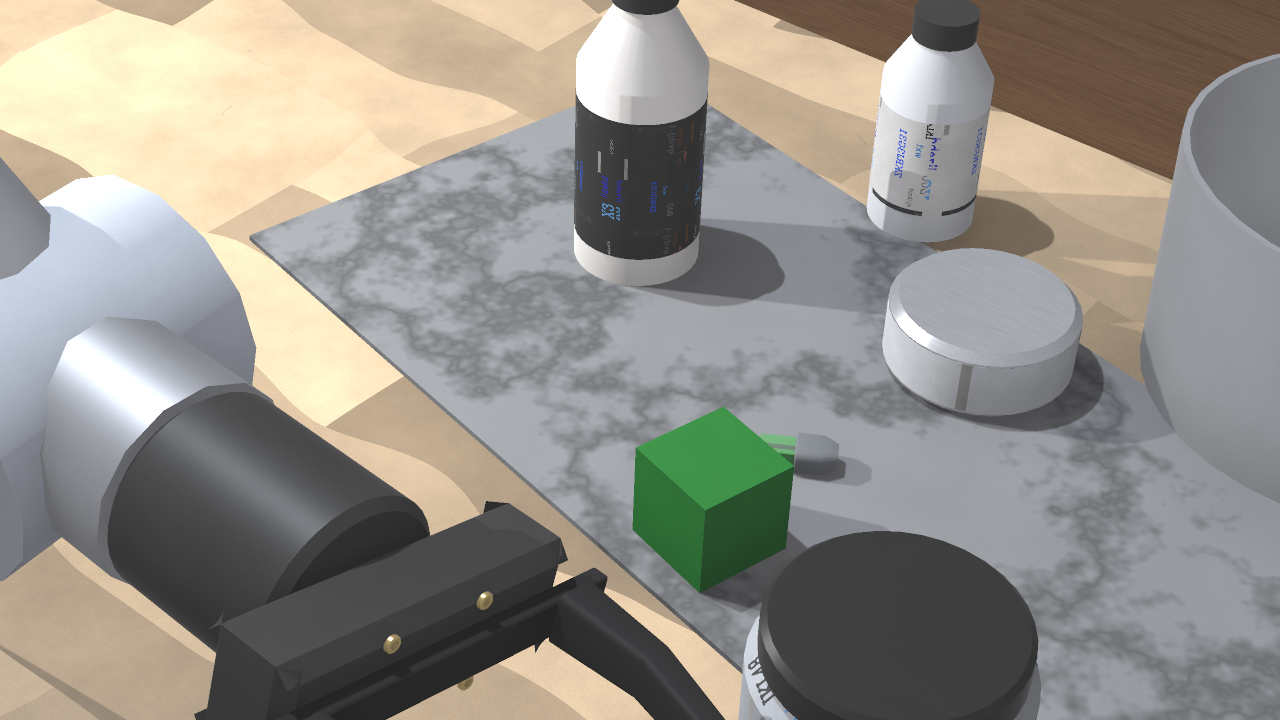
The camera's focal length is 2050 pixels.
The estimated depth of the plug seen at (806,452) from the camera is 85.2 centimeters.
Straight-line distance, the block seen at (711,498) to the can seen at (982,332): 16.9 centimeters.
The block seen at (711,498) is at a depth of 77.9 centimeters.
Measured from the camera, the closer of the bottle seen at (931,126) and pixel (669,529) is pixel (669,529).
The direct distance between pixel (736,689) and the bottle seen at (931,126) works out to 31.3 centimeters.
